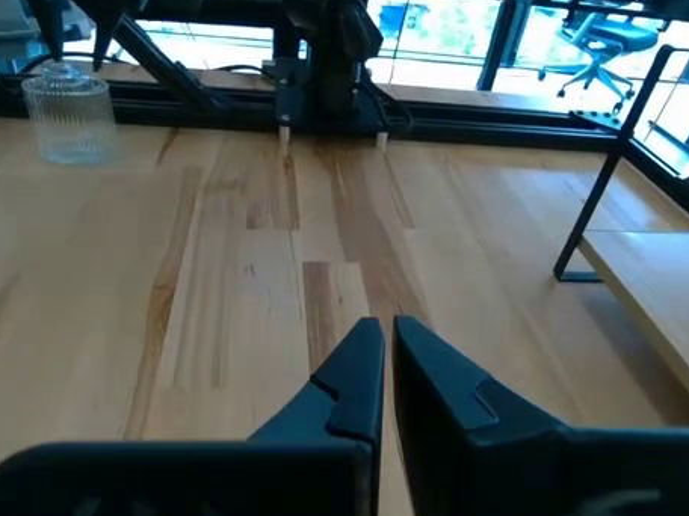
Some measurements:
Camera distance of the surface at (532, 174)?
Roughly 538 millimeters.
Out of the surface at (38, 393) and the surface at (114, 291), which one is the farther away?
The surface at (114, 291).
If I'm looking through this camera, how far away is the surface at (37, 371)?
Roughly 271 millimeters.
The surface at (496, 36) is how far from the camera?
Roughly 2477 millimeters.
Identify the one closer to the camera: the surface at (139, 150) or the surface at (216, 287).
The surface at (216, 287).
